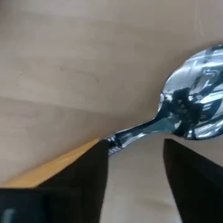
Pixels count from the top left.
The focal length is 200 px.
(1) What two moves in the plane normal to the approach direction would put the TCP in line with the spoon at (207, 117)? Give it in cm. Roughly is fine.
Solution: 3 to the right, 2 up
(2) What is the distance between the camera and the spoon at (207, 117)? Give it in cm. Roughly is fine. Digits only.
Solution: 10
